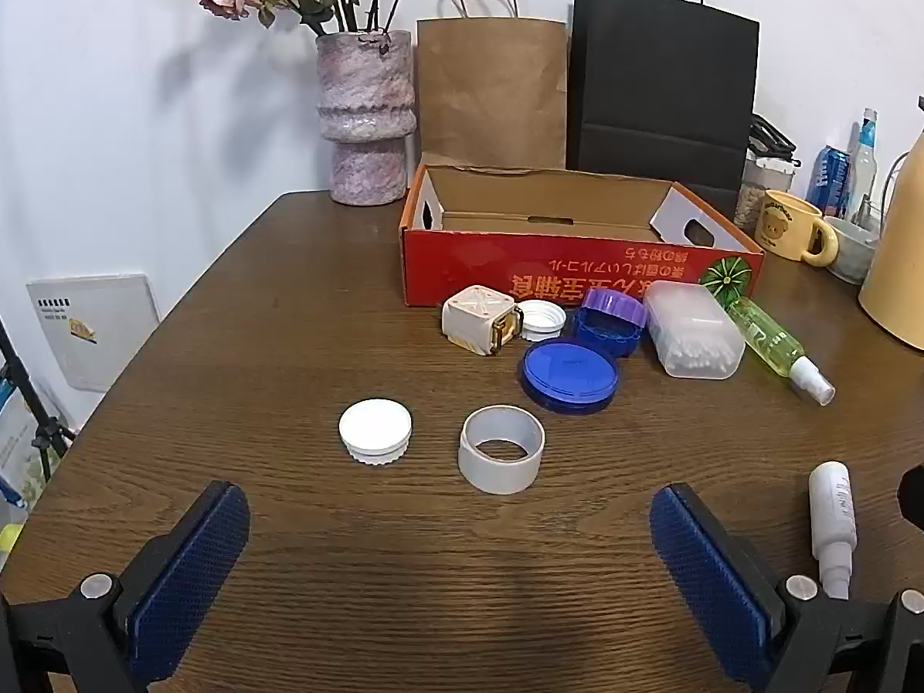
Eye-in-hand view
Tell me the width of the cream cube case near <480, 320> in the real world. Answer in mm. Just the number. 61
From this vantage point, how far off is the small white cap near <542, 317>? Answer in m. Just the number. 0.357
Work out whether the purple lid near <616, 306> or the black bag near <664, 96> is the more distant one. black bag
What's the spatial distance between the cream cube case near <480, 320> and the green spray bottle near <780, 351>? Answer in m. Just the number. 0.244
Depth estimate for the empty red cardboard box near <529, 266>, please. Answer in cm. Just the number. 36.9
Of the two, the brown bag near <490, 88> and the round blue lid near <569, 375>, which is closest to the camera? round blue lid
